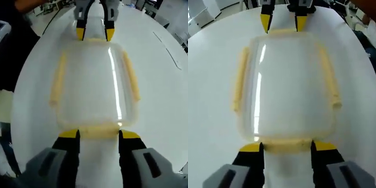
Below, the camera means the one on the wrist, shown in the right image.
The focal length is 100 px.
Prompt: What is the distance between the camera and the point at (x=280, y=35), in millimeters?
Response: 185 millimeters.

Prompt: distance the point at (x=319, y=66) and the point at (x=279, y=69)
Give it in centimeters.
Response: 7 centimeters.

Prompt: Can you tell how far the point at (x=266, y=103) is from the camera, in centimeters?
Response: 14 centimeters.

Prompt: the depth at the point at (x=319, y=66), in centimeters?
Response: 15 centimeters.

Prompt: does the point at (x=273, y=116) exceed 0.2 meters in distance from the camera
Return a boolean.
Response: False

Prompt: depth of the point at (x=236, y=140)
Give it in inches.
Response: 5 inches.

